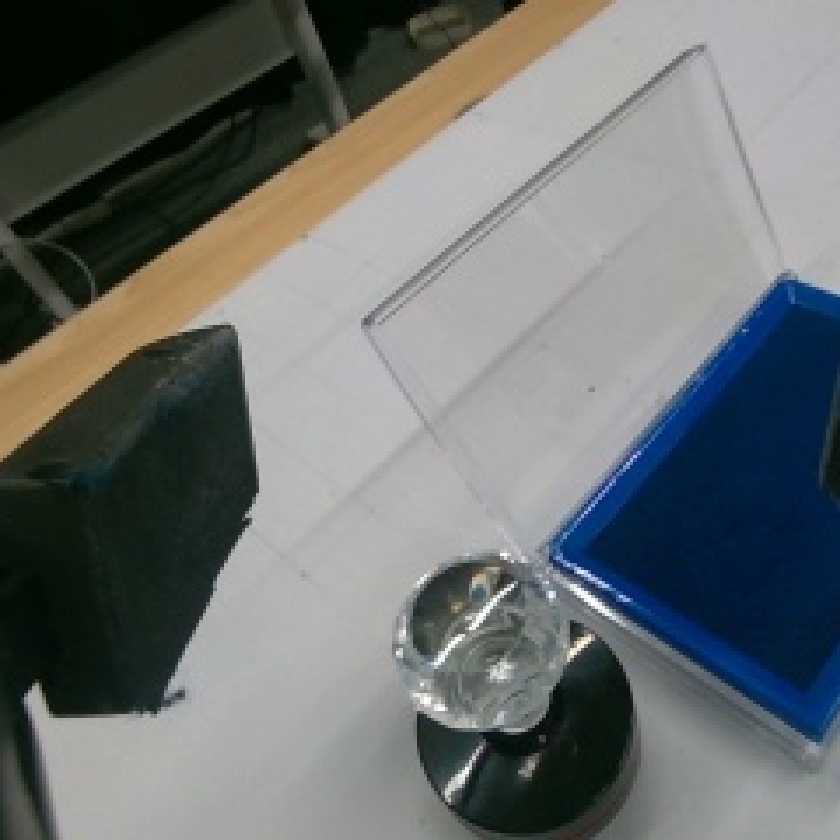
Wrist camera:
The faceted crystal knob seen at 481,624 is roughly 3.3 cm across.
